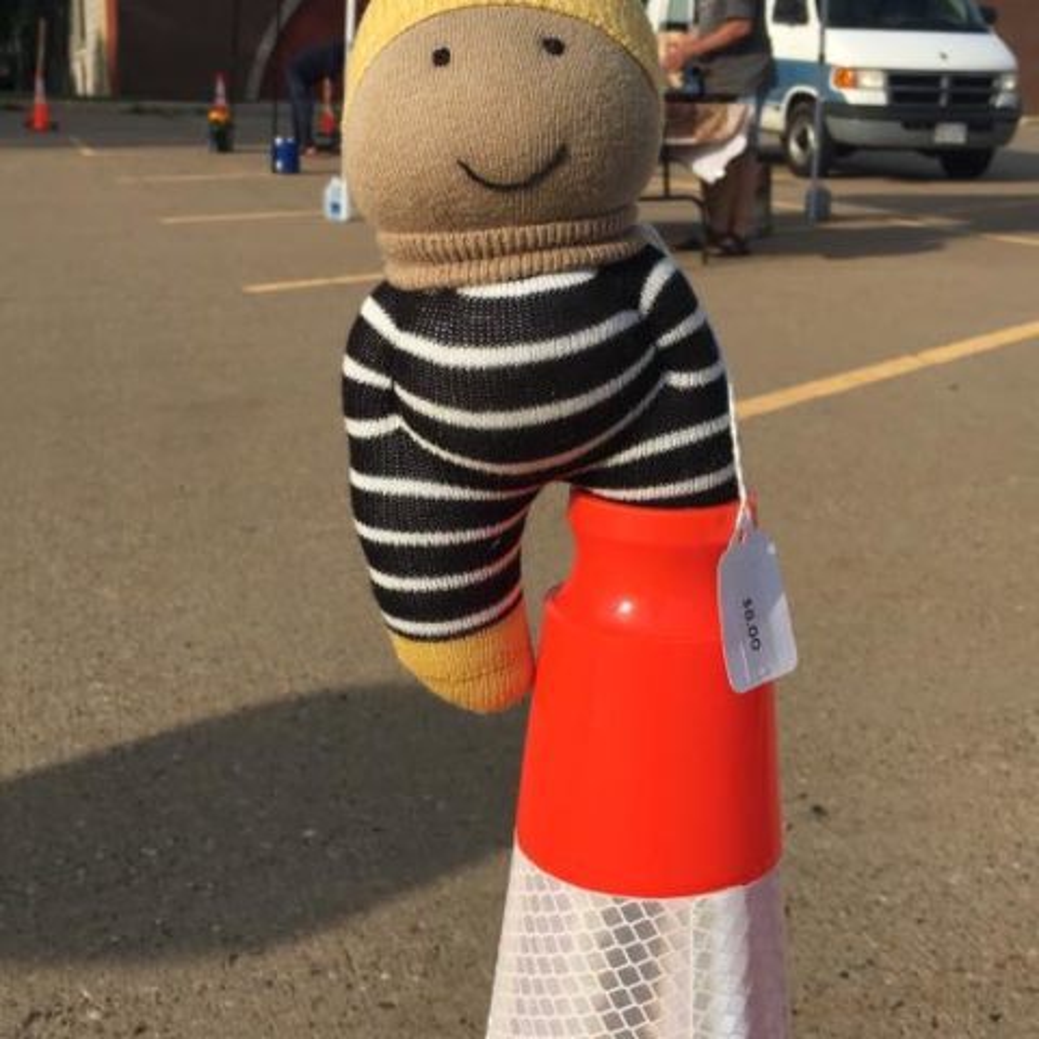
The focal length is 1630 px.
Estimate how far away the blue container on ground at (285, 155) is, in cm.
1503.9
